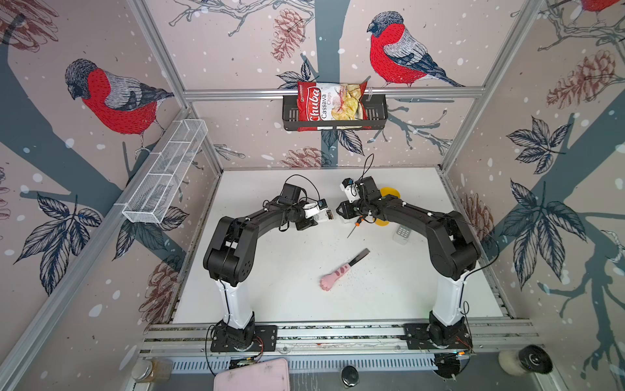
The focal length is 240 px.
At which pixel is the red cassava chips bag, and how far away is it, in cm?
(320, 105), 88.8 cm
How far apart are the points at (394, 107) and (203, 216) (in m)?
1.00
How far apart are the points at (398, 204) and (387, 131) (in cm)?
56.6
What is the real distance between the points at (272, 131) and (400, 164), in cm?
68.5
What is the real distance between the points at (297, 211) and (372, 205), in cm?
27.1
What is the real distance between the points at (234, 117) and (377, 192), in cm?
71.5
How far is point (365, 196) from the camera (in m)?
0.80
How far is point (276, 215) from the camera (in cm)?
67.8
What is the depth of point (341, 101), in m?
0.89
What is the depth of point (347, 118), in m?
0.90
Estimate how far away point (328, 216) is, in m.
0.99
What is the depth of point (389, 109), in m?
1.04
